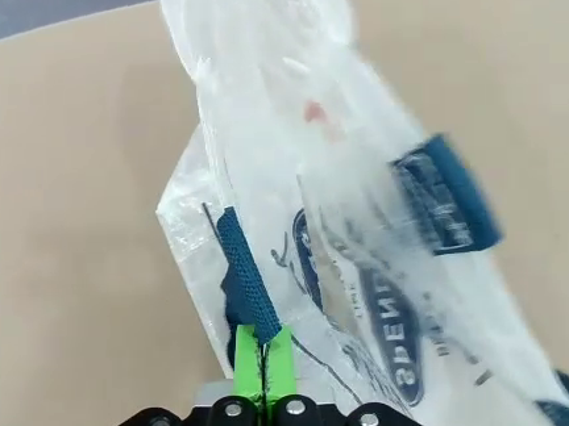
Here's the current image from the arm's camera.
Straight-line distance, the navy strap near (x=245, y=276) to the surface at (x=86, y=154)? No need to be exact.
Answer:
Approx. 10 inches
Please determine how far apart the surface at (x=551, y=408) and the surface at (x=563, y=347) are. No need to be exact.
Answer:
Approx. 13 inches
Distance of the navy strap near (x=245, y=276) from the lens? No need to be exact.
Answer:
Approx. 6 inches
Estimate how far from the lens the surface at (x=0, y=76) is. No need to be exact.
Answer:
Approx. 13 inches
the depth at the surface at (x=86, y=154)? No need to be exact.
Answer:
Approx. 14 inches
